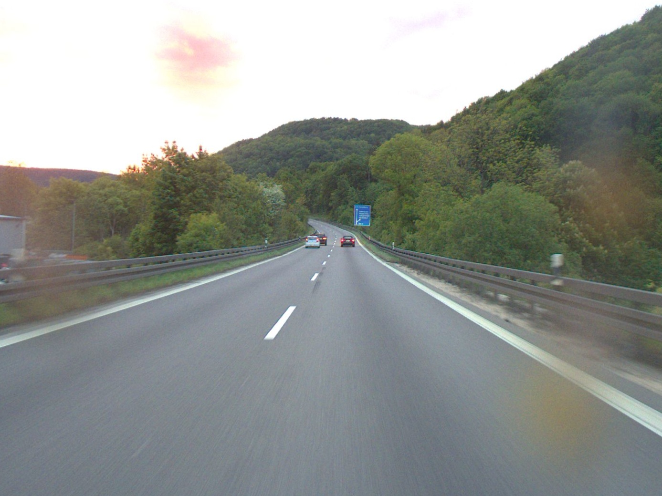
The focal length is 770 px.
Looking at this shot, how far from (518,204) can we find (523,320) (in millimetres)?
46672

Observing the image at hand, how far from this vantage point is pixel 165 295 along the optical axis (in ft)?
70.1

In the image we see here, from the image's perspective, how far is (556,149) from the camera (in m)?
75.4

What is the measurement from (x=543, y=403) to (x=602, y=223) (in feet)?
207

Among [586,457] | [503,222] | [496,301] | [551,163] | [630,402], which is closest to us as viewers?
[586,457]

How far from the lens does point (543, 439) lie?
244 inches

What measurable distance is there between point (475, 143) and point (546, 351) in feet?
224

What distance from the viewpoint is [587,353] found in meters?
11.0

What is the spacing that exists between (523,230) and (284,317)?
161 ft

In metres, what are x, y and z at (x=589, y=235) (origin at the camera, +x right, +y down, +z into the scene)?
(22.03, -0.97, 64.91)

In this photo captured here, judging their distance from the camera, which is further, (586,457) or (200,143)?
(200,143)

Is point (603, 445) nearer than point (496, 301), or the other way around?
point (603, 445)

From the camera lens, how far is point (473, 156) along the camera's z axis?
258 feet

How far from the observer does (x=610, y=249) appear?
213 feet

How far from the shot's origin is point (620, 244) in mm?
67408

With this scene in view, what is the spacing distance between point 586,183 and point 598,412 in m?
61.7

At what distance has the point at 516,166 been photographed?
72.3 meters

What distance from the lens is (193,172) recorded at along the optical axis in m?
71.7

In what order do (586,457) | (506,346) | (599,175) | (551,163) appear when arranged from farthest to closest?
(551,163)
(599,175)
(506,346)
(586,457)

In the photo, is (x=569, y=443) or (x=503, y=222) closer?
(x=569, y=443)

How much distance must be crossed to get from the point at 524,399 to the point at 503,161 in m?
68.2

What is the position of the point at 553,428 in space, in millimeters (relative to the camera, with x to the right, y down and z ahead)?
(1890, 1465, 6492)

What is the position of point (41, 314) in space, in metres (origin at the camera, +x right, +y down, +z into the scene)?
(-5.47, 1.19, 14.79)
